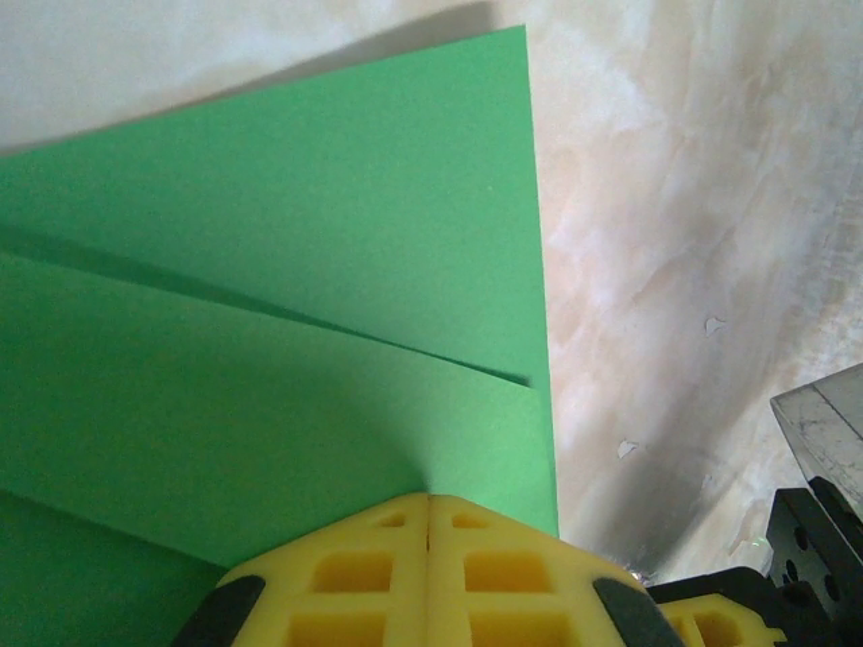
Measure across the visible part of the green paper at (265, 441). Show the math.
True span ≈ 3.2 cm
Edges: (237, 562), (293, 322)
Apparent span = √((293 - 237)² + (562 - 322)²) = 246 px
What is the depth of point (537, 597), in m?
0.060
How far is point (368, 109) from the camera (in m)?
0.066
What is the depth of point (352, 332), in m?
0.072
